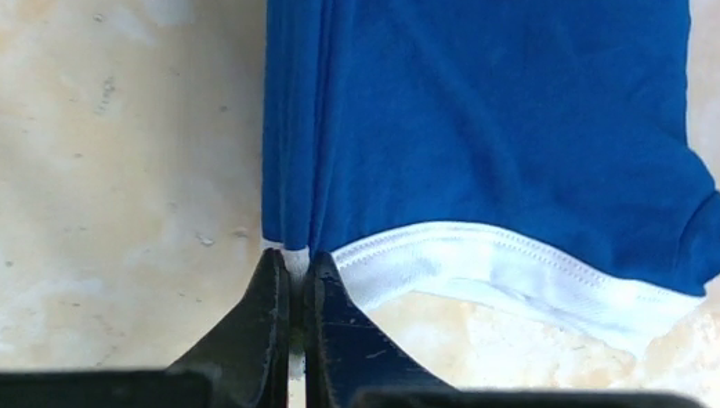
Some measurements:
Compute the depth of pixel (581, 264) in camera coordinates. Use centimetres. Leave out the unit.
21.0
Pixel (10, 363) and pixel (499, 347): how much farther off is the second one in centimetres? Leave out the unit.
5.4
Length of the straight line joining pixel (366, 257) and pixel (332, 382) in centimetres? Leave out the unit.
9.7
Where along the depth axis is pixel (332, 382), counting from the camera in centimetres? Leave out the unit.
7.2
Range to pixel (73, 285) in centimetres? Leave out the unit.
17.0
